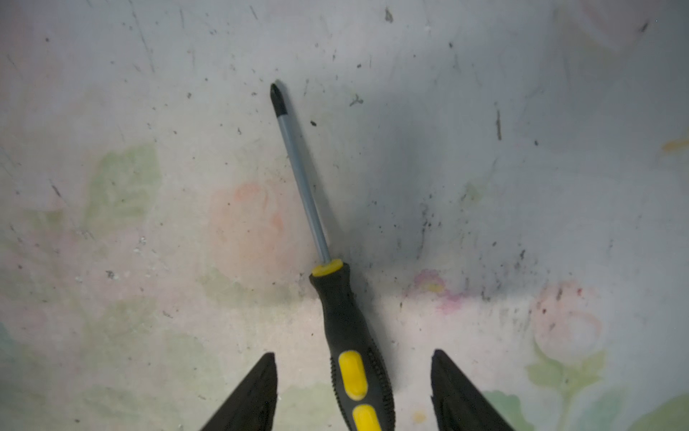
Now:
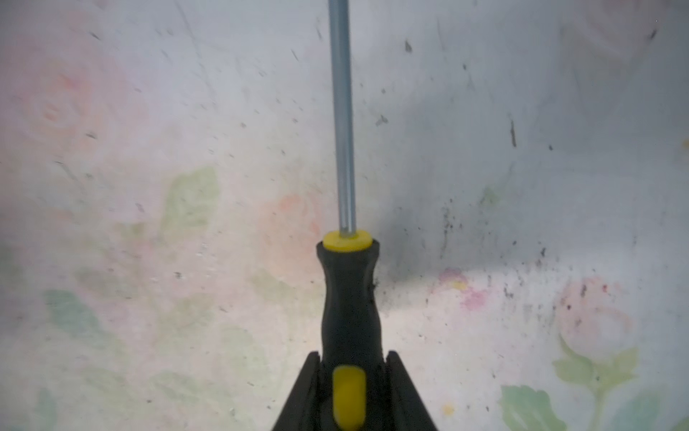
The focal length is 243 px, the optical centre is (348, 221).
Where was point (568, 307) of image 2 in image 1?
[544, 311]
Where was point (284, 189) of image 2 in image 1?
[241, 176]
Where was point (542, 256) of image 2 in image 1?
[521, 259]
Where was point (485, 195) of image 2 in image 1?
[467, 192]
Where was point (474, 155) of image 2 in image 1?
[457, 146]
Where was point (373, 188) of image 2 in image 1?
[345, 178]
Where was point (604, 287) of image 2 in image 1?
[579, 290]
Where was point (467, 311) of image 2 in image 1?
[442, 315]
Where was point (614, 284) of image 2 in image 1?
[589, 288]
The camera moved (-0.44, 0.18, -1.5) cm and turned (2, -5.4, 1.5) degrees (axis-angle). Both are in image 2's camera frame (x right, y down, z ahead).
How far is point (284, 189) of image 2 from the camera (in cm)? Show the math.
Same point in image 1: (241, 176)
Lens distortion: small
Without the rotation = (241, 176) rotated by (-2, 5.4, -1.5) degrees = (267, 189)
Parallax in x = 267 - 284 = -17 px
Pixels from centre = 267 - 348 = -81 px
Depth = (focal length · move right - pixels from centre · move ahead) / parallax = (243 · (-0.44) - (-81) · (-1.5)) / (-17) = (-106.92 - 121.5) / (-17) = -228.42 / (-17) = 13.4 cm
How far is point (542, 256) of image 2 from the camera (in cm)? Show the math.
Same point in image 1: (521, 259)
Lens distortion: small
Without the rotation = (521, 259) rotated by (-2, 5.4, -1.5) degrees = (561, 266)
Parallax in x = 561 - 542 = 19 px
Pixels from centre = 561 - 348 = 213 px
Depth = (focal length · move right - pixels from centre · move ahead) / parallax = (243 · (-0.44) - 213 · (-1.5)) / 19 = (-106.92 - (-319.5)) / 19 = 212.58 / 19 = 11.2 cm
